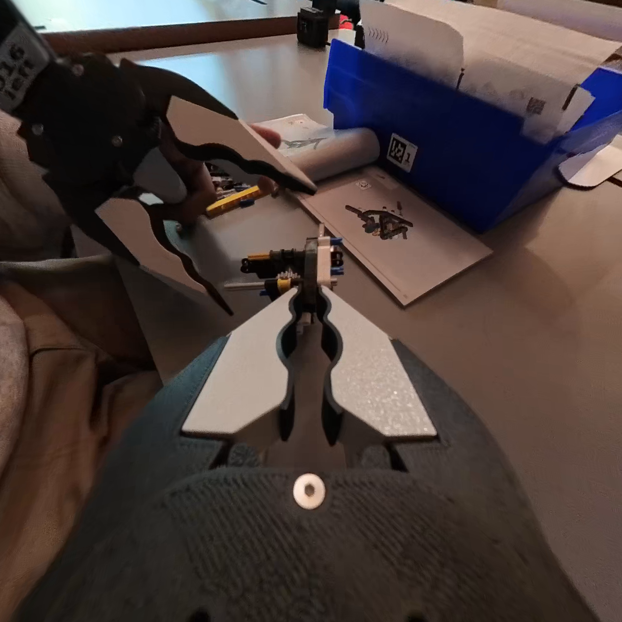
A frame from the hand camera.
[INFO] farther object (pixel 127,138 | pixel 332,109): pixel 332,109
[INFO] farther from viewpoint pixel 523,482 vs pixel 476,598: pixel 523,482
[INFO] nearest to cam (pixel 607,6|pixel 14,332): pixel 14,332
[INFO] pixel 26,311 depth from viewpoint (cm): 23.1
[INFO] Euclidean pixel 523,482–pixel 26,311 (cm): 40.2
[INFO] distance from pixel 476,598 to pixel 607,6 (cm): 47.4
